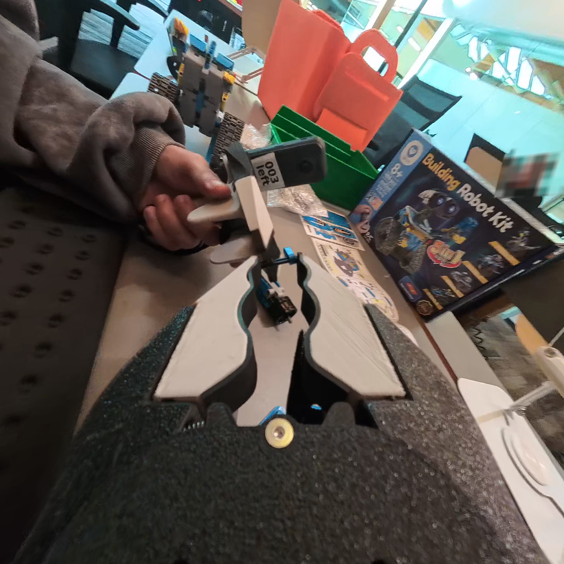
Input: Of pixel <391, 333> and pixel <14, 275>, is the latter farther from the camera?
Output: yes
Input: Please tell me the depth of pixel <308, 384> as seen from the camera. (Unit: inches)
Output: 3.0 inches
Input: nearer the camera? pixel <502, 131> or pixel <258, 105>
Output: pixel <258, 105>
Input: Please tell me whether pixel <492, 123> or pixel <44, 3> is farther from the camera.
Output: pixel <492, 123>
